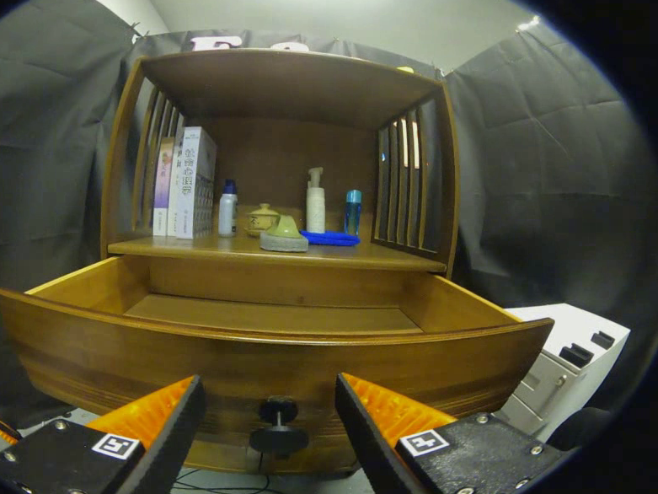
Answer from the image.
Given the surface at x=79, y=280 and the surface at x=166, y=162, return the one farther from the camera.
(a) the surface at x=79, y=280
(b) the surface at x=166, y=162
(b) the surface at x=166, y=162
Looking at this photo, is the surface at x=115, y=210 farther from the camera than the surface at x=247, y=388?
(a) Yes
(b) No
(a) Yes
what's the real distance the surface at x=79, y=280 to the surface at x=247, y=388
(a) 25 cm
(b) 12 cm
(a) 25 cm
Give me the range from the camera to the surface at x=425, y=377.
(a) 17 cm
(b) 11 cm
(a) 17 cm
distance the surface at x=115, y=210 and the surface at x=425, y=377
(a) 44 cm
(b) 22 cm
(c) 182 cm
(d) 90 cm
(a) 44 cm
Using depth, how far is the surface at x=166, y=162 from the surface at x=161, y=381?
(a) 28 cm
(b) 9 cm
(c) 16 cm
(d) 49 cm
(d) 49 cm
Is the surface at x=161, y=381 farther from the camera than the surface at x=484, y=344?
(a) No
(b) Yes
(a) No
